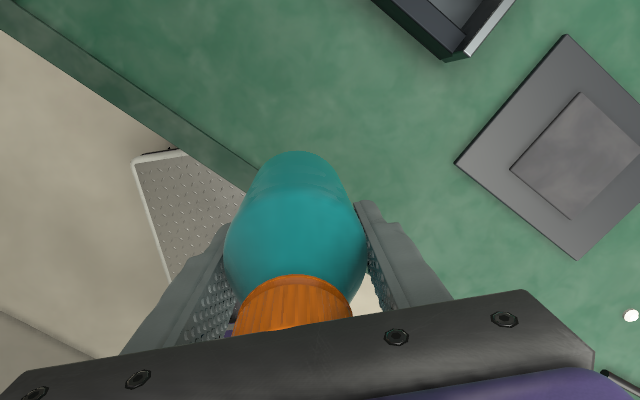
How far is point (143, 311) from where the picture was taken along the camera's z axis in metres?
1.373

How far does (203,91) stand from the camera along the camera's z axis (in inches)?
13.68

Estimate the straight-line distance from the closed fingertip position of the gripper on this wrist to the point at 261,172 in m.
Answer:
0.040

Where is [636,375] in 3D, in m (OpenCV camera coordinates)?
(0.434, 0.240, 0.467)

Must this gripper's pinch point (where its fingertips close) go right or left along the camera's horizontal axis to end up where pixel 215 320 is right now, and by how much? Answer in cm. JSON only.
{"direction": "left", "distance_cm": 2.7}

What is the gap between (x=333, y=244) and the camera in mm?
116

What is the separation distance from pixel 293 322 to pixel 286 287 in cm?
1.4

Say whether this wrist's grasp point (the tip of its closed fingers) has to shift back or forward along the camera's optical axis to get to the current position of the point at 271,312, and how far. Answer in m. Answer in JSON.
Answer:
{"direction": "back", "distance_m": 0.105}

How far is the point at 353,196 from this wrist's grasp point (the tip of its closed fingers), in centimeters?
20.6

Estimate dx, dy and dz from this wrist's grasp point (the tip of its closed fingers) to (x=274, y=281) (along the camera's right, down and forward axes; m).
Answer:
(-0.002, 0.005, -0.091)

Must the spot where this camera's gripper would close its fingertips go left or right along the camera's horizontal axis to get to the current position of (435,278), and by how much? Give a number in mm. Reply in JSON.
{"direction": "right", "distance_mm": 45}

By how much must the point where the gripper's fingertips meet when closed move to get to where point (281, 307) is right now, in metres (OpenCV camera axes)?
(0.001, 0.008, -0.104)

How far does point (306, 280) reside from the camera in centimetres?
9.4

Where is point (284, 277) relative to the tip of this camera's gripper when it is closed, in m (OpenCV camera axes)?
(0.001, 0.004, -0.091)

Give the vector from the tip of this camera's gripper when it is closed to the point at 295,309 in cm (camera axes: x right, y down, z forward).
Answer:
(0.5, 0.8, -10.6)

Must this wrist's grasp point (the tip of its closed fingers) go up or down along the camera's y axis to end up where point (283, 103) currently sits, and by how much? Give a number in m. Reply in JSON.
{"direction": "up", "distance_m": 0.117}

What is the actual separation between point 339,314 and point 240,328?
0.079 feet

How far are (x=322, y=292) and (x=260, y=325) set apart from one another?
0.020 meters

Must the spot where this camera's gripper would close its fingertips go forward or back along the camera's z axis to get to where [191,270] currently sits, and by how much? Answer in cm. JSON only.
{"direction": "back", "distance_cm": 5.2}

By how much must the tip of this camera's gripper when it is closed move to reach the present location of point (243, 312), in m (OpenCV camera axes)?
(-0.009, 0.011, -0.097)
